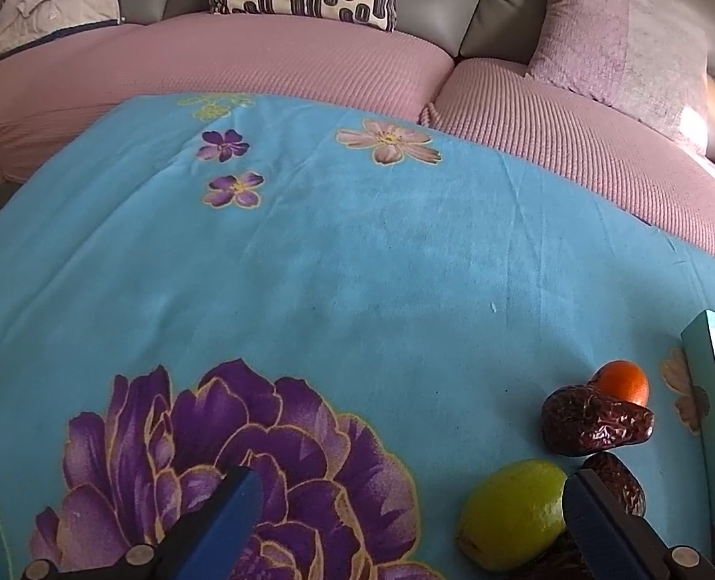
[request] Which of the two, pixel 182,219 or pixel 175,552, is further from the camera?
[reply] pixel 182,219
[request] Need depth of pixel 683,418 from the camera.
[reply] around 18.8 centimetres
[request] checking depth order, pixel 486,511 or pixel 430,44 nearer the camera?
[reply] pixel 486,511
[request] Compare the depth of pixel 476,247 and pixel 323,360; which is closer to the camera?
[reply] pixel 323,360
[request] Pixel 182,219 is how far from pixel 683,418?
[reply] around 34.1 centimetres
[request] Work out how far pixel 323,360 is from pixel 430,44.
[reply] around 83.1 centimetres
